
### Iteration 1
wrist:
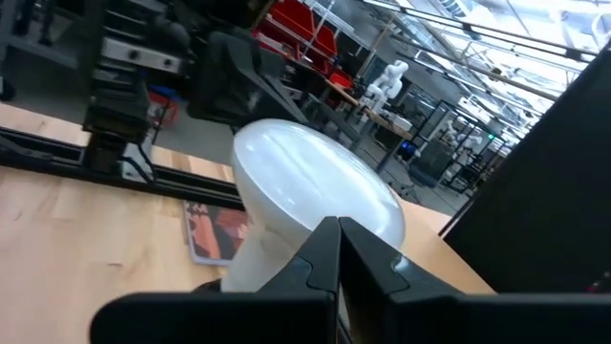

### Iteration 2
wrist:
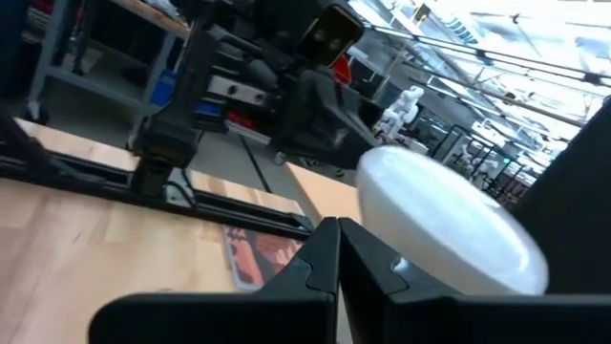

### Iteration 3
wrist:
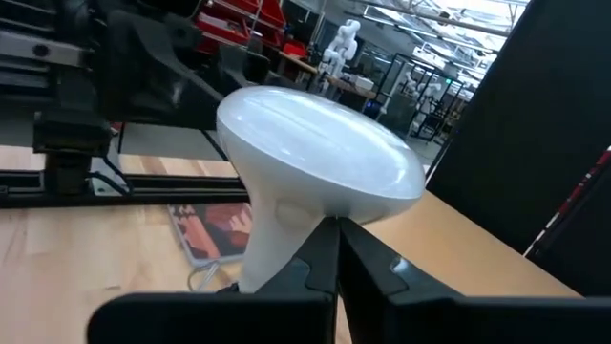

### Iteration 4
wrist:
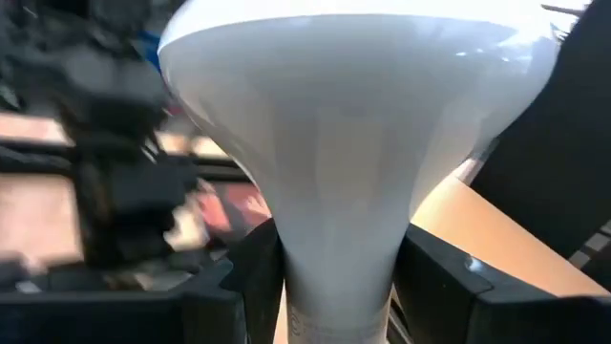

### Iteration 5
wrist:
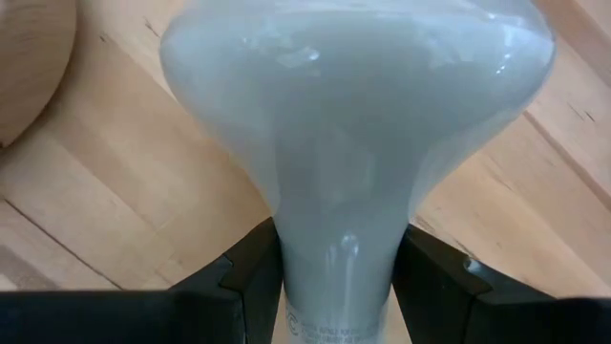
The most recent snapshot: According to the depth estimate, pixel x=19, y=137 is 0.12 m from the camera.
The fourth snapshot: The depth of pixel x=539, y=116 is 1.01 m.
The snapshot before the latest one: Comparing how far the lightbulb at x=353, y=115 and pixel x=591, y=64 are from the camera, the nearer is the lightbulb at x=353, y=115.
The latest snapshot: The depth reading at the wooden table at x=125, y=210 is 0.12 m.
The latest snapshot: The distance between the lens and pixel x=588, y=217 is 0.16 m.
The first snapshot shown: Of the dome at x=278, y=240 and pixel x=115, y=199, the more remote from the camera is pixel x=115, y=199.
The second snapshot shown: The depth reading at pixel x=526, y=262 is 0.11 m.
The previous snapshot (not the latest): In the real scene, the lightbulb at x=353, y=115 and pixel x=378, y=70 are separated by 0.01 m, point to point.
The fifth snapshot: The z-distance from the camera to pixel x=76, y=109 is 0.12 m.
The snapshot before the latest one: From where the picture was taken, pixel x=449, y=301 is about 0.07 m away.
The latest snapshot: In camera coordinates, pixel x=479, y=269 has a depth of 0.07 m.
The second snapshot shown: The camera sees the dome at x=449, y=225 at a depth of 0.12 m.
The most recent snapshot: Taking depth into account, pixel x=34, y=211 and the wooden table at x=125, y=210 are 0.03 m apart.
